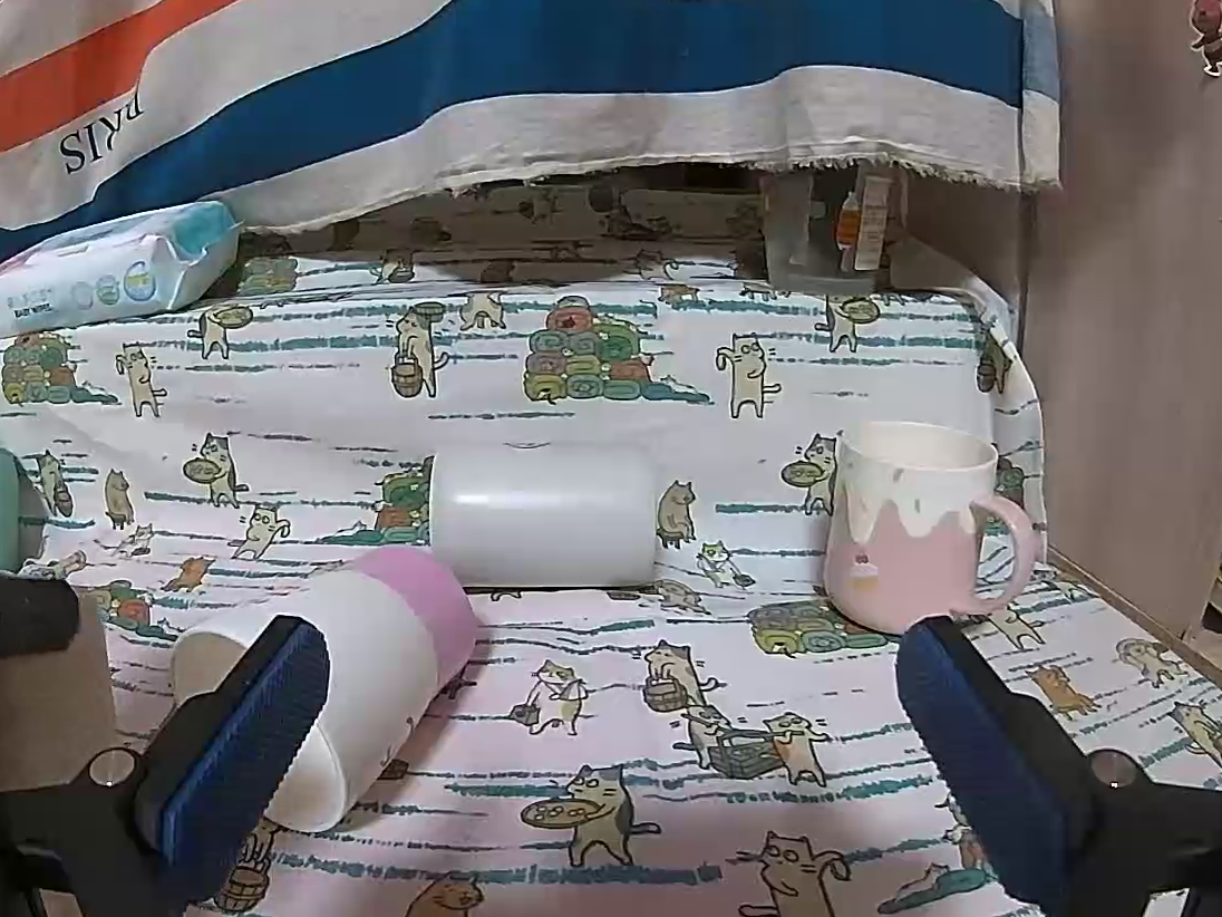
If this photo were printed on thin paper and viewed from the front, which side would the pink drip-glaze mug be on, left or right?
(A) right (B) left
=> A
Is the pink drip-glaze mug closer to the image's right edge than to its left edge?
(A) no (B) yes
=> B
